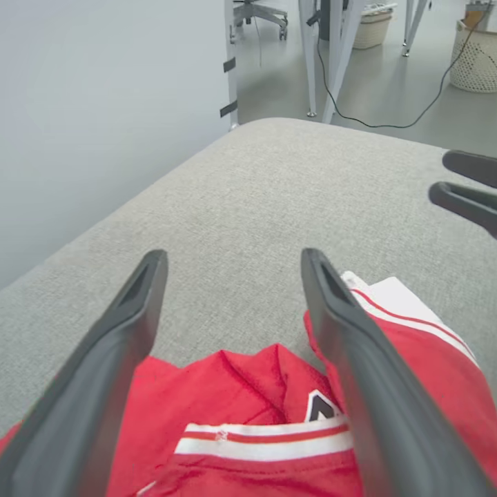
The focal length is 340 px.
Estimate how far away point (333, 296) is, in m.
0.086
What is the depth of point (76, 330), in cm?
26.6
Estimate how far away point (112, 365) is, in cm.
6.9
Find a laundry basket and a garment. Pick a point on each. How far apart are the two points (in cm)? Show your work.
Laundry basket: pixel (486, 66), depth ≈ 182.4 cm
Garment: pixel (235, 430), depth ≈ 16.5 cm
Gap in the image plane ≈ 181.6 cm
Depth gap = 182.4 - 16.5 = 165.9 cm
Total distance = √(gap in the image plane² + depth gap²) = √(181.6² + 165.9²) = 246.0 cm
